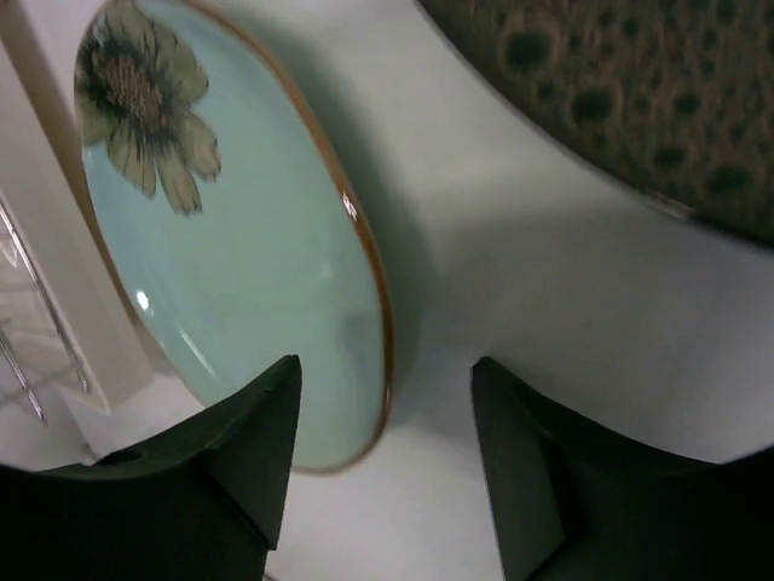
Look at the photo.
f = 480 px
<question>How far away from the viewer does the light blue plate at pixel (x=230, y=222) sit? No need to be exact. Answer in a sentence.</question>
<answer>It's roughly 8 inches from the lens.</answer>
